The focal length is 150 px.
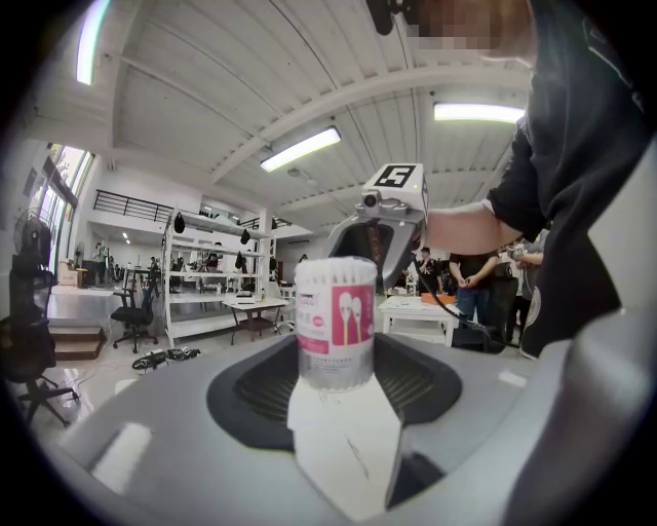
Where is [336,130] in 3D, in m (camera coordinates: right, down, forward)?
(0.049, -1.370, 1.335)

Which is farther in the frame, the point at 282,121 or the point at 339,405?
the point at 282,121

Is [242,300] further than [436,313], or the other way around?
[242,300]

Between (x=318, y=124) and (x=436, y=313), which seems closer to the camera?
(x=436, y=313)

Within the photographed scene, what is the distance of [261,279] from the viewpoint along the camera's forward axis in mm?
3234

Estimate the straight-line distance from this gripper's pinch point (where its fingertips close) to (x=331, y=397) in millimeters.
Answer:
375

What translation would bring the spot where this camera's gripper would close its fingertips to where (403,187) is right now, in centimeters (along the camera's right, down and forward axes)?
(8.6, -15.0, 6.9)

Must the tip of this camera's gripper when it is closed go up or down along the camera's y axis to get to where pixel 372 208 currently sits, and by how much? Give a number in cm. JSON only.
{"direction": "up", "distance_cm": 12.9}

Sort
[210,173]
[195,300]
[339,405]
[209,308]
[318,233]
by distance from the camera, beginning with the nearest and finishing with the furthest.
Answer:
[339,405] < [195,300] < [210,173] < [209,308] < [318,233]

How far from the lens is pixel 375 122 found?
148.9 centimetres

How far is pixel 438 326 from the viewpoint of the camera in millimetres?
1221

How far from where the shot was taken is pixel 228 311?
9.383ft

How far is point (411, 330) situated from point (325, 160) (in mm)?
2658

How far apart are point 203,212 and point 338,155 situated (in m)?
9.785

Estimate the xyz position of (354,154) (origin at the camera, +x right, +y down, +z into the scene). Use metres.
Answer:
(0.364, -1.682, 2.130)

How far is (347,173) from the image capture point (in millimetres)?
2647

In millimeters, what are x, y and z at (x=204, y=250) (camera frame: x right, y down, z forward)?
(-2210, -199, 2251)

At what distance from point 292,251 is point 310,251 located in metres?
0.821

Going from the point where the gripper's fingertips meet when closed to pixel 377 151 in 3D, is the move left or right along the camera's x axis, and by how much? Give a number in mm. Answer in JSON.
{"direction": "right", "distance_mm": 691}

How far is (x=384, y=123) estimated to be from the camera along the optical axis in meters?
1.488

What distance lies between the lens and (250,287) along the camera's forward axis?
351.9 cm

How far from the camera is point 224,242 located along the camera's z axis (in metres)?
6.450

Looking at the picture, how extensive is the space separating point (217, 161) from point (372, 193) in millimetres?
3211

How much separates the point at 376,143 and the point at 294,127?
1154 mm

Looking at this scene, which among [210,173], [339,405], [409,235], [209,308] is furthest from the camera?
[209,308]

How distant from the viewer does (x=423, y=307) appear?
116.9 centimetres

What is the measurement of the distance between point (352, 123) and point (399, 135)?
0.662 m
